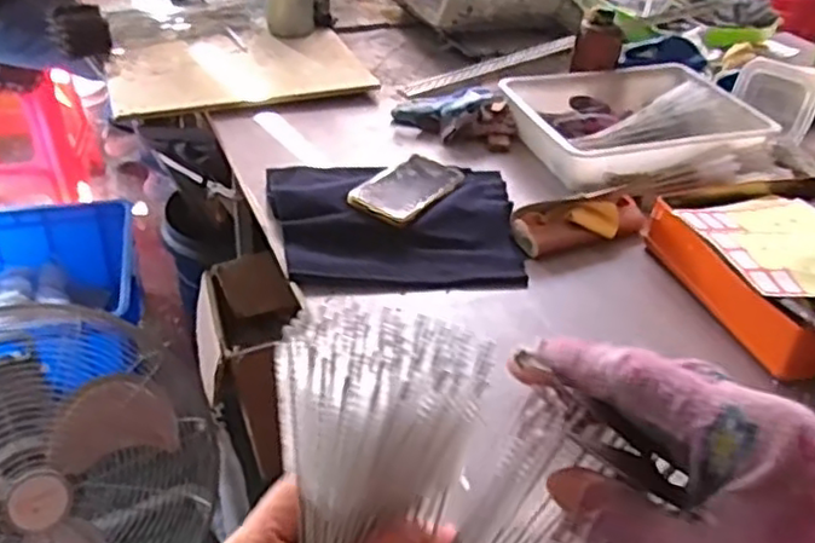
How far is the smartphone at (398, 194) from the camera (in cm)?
93.4
